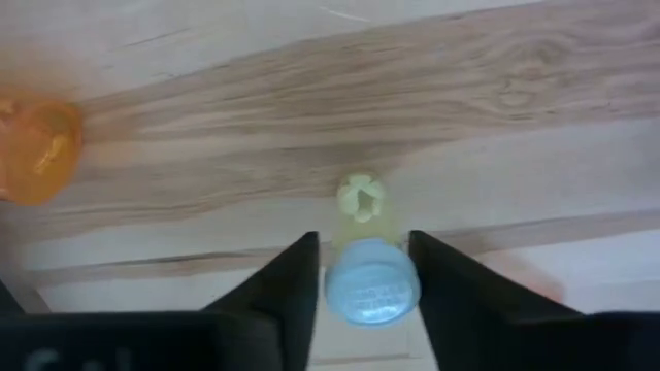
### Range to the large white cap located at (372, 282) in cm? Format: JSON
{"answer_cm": 9}

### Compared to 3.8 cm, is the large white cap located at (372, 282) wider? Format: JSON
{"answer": false}

